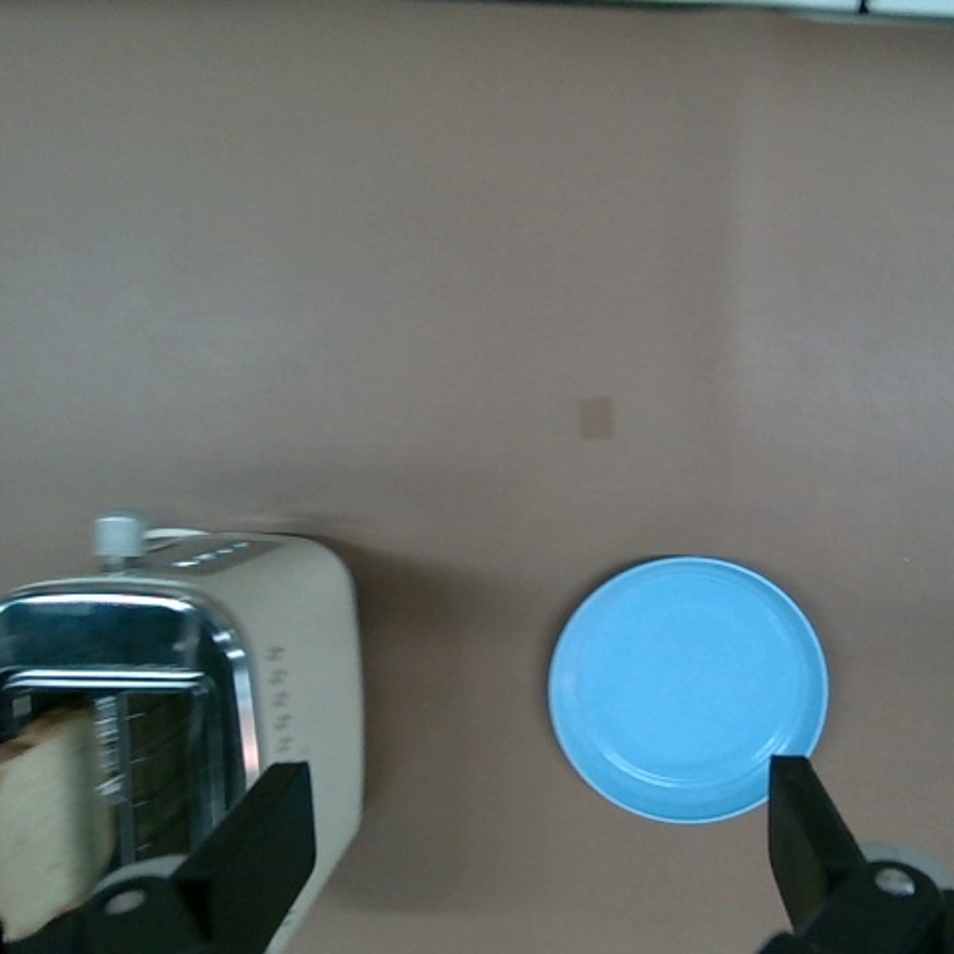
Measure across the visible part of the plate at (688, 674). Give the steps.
True size: about 19.9 cm
Edge pixels: (590, 785), (782, 592)
Apparent size = sqrt((782 - 590)^2 + (785 - 592)^2) = 272 px
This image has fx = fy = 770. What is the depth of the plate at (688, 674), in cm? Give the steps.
Depth = focal length * true size / apparent size = 770 * 19.9 / 272 = 56.3 cm
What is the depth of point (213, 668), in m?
0.392
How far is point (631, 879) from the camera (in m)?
0.591
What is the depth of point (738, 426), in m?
0.555
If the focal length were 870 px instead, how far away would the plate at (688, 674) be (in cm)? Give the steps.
Depth = focal length * true size / apparent size = 870 * 19.9 / 272 = 63.7 cm
